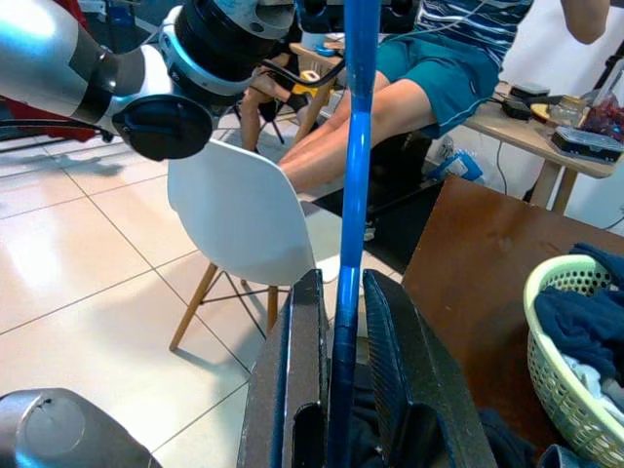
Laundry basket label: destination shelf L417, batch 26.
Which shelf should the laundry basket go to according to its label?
Shelf L417.
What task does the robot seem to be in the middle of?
Possibly handling or sorting laundry.
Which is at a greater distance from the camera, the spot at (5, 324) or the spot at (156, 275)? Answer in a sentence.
The spot at (156, 275) is farther.
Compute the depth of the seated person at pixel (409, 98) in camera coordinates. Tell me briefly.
Close to 42.2 in.
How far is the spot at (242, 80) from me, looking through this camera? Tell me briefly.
Approximately 10.9 in.
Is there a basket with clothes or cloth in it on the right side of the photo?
Yes, a pale green basket there holds dark cloth.
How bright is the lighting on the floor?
Bright, with some glare on the tiles.
